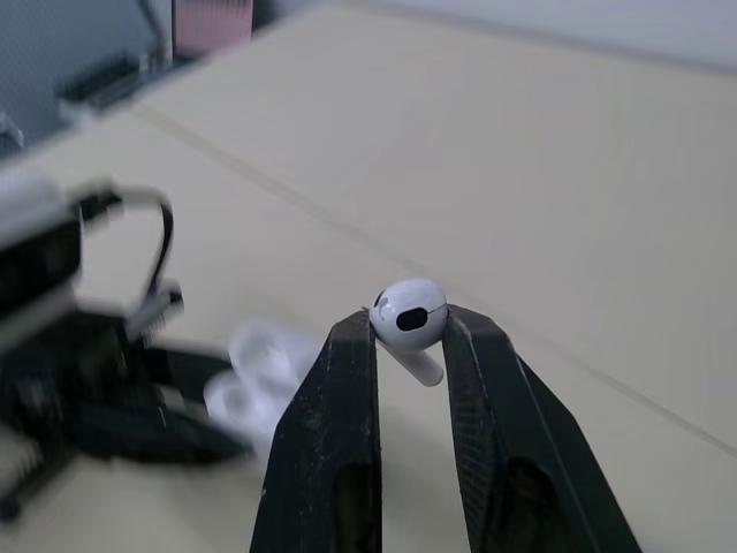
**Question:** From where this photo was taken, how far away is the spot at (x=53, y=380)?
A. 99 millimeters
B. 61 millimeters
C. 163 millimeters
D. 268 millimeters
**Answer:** C

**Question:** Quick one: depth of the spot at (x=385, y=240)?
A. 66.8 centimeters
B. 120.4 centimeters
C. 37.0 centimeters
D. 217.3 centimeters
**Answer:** C

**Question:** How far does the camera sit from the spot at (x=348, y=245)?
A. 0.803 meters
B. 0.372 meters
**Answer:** B

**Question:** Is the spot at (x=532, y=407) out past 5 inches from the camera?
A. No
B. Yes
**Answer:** A

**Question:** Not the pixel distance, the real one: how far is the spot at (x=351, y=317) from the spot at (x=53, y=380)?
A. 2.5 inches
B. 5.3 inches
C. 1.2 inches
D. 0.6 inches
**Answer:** B

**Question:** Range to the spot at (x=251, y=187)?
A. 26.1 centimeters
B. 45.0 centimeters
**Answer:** B

